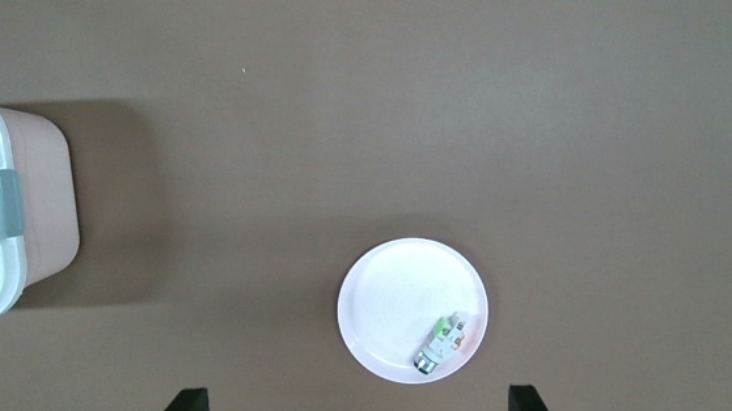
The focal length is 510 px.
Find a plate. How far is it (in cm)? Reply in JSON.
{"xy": [409, 282], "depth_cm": 62.3}
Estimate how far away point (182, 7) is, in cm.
59.7
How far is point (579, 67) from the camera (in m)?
0.594
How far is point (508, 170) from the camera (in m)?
0.612
